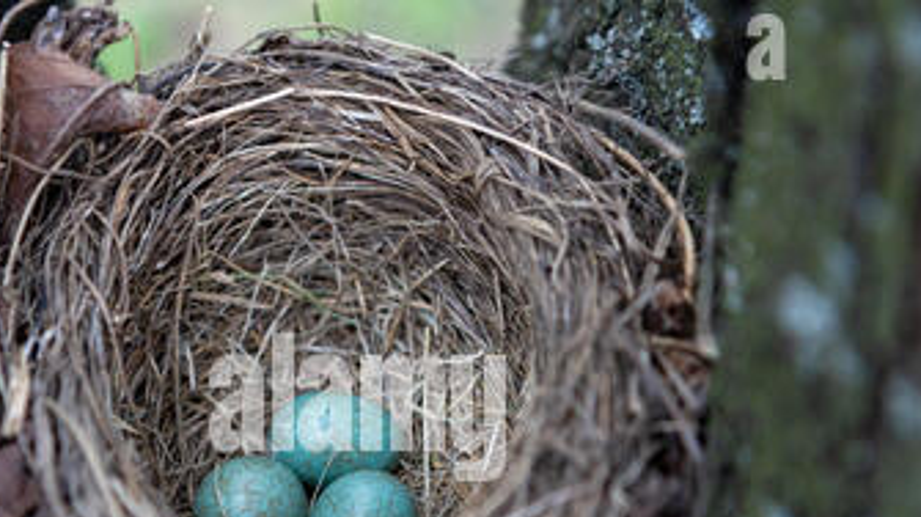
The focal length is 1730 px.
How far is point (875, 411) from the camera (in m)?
0.251
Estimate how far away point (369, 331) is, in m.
0.425
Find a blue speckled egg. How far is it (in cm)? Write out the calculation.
Location: (334, 435)
Opposite edges: (273, 435), (400, 438)
Size in pixels = √((400 - 273)² + (438 - 435)²) = 127 px
Actual size ≈ 3.0 cm
Distance = focal length · actual size / size in pixels = 1730 · 3.0 / 127 = 40.9 cm
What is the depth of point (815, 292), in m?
0.258
